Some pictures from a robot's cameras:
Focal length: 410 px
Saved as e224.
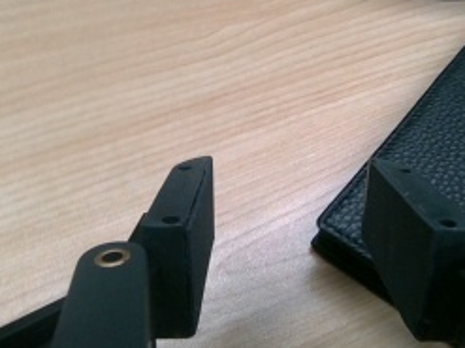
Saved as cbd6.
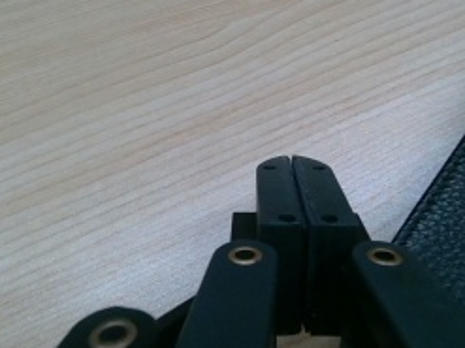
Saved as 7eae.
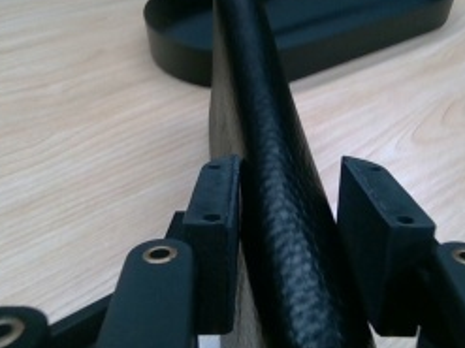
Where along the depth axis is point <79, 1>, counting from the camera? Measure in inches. about 16.5 in
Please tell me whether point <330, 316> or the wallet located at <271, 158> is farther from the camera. the wallet located at <271, 158>
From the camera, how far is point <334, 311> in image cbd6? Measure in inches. about 3.1 in
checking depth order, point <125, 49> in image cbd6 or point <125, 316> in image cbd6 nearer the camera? point <125, 316> in image cbd6
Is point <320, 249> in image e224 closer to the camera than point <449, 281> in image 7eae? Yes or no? no
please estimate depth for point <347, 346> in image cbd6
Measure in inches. about 3.0 in
